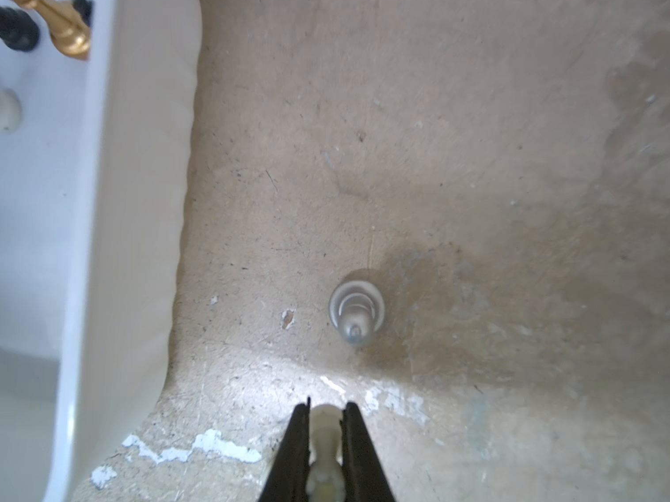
Out of point (521, 320) and point (62, 454), which is closer in?
A) point (521, 320)
B) point (62, 454)
B) point (62, 454)

I want to know how far point (332, 65) is from the camera.
A) 6.0 cm
B) 13.9 cm
C) 9.1 cm
B) 13.9 cm

Compute the depth of point (598, 240) in camera coordinates.
A) 13.3 cm
B) 8.1 cm
C) 35.4 cm
D) 21.7 cm
A) 13.3 cm

Depth-wise, which is further back, point (626, 492) or point (83, 430)?
A) point (626, 492)
B) point (83, 430)
A) point (626, 492)

In this picture, how far from the camera is point (359, 484)?
A) 27.2 cm
B) 13.3 cm
C) 6.5 cm
C) 6.5 cm

what's the real distance point (332, 65) to point (626, 492)
A) 65.7 cm
B) 113.9 cm
C) 21.9 cm
D) 38.0 cm
C) 21.9 cm

dist point (521, 320) to point (83, 430)?
A) 7.0 cm
B) 10.8 cm
C) 16.6 cm
D) 4.5 cm
C) 16.6 cm

